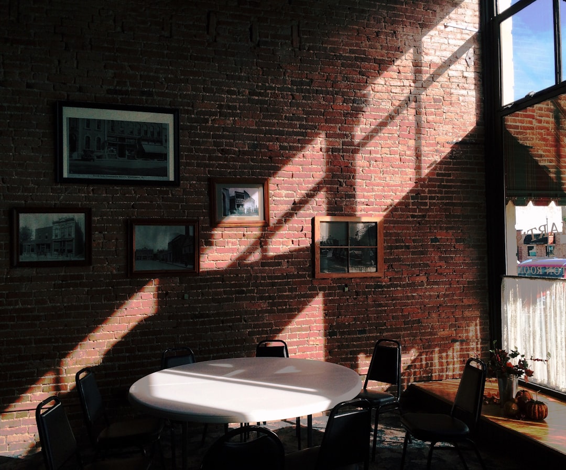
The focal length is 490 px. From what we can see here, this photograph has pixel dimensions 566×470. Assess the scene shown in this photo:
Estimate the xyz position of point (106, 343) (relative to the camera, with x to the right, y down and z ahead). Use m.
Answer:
(-1.73, 1.06, 4.84)

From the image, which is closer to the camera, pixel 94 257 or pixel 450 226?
pixel 94 257

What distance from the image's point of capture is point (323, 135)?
5582mm

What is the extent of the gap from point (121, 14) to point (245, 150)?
1.81m

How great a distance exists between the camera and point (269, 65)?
541 centimetres

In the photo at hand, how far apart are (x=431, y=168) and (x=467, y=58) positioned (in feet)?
4.84

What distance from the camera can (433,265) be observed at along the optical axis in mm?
5926

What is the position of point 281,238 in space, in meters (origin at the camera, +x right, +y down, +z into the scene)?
(-0.02, 0.03, 5.42)

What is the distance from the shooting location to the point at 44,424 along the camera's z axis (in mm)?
2705

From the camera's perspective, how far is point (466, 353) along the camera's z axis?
6.01 m

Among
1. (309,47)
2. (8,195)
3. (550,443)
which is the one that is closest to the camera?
(550,443)

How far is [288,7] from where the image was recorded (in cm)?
548

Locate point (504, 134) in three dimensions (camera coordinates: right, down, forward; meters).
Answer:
(2.66, -1.20, 5.93)

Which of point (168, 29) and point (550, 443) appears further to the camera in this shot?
point (168, 29)

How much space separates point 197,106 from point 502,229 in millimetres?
3835

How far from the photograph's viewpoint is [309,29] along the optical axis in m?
5.55

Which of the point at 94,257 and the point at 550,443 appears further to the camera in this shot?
the point at 94,257

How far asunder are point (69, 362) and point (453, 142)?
16.2ft

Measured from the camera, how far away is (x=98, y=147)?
488 centimetres

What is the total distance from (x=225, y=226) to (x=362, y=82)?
233cm

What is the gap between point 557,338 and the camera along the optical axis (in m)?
5.09

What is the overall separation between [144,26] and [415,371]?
4.83 meters

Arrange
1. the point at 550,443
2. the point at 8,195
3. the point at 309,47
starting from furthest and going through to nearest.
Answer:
the point at 309,47
the point at 8,195
the point at 550,443
